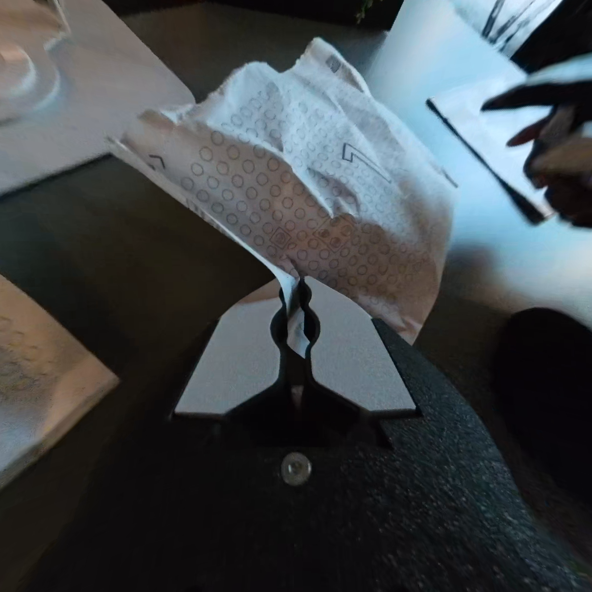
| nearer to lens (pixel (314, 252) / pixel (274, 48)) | pixel (314, 252) |
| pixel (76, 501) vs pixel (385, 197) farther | pixel (385, 197) |
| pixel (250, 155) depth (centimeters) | 12.2 |
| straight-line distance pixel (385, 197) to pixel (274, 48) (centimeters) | 22.1 |
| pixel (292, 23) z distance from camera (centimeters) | 27.7 |
